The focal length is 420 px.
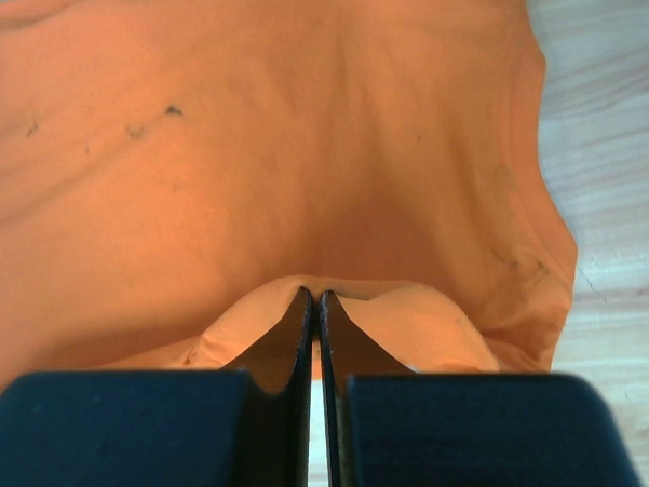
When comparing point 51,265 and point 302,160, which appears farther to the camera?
point 51,265

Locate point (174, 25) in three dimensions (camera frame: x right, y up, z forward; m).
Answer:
(-0.094, 0.136, 0.256)

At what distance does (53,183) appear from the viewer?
0.306 m

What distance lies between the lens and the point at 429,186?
0.262 m

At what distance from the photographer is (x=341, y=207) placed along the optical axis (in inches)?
10.84

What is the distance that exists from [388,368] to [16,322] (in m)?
0.394

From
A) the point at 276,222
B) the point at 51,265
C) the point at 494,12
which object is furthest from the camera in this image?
the point at 51,265

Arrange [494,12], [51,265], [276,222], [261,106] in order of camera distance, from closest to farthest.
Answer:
[494,12] < [261,106] < [276,222] < [51,265]

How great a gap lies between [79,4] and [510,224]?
0.306 meters

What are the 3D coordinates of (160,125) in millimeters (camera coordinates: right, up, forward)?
(-110, 79, 278)

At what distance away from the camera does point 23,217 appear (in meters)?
0.320

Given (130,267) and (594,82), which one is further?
(130,267)

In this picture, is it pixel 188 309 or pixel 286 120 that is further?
pixel 188 309

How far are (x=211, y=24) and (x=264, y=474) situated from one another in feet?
0.883

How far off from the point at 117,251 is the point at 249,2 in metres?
0.200

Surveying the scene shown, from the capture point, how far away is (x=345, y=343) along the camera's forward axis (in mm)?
93

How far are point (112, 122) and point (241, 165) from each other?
0.096 metres

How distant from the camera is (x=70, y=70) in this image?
0.276 metres

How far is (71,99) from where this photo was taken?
0.283 meters

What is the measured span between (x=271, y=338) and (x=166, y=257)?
9.37 inches

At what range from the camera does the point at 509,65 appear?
23.3 centimetres

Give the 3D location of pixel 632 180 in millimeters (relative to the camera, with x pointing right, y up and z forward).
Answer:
(179, 36, 241)

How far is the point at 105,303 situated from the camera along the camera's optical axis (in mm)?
332
